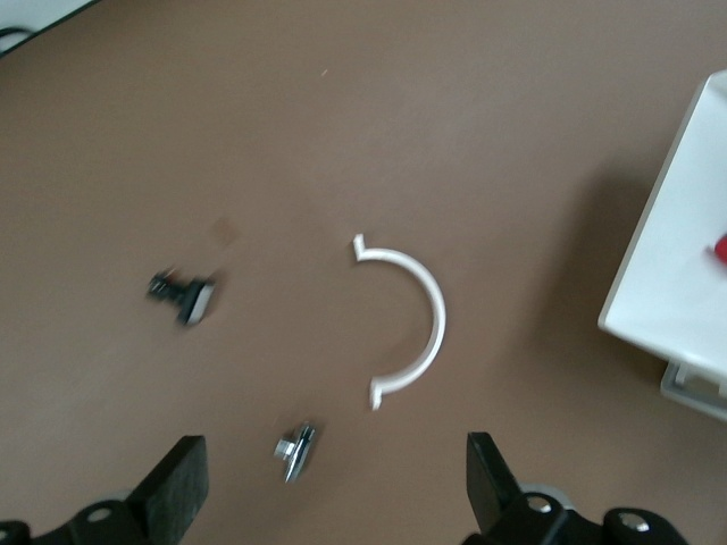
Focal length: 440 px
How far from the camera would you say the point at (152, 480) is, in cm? 12.0 centimetres
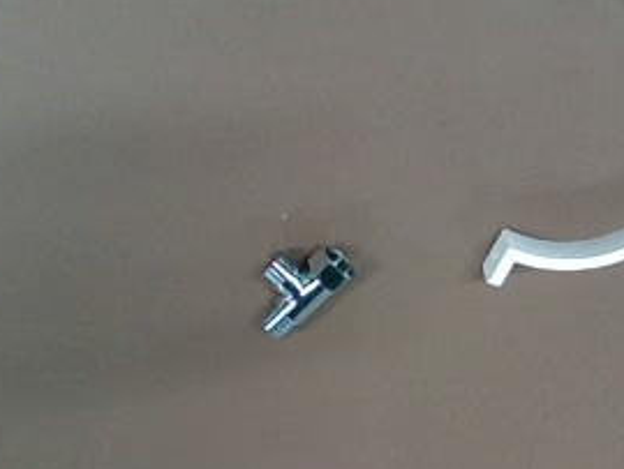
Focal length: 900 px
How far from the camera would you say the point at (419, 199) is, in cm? 48.4 centimetres
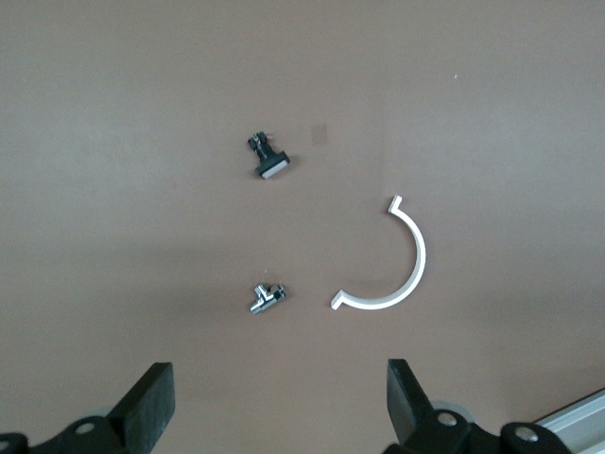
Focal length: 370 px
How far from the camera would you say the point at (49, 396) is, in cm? 61.1 centimetres
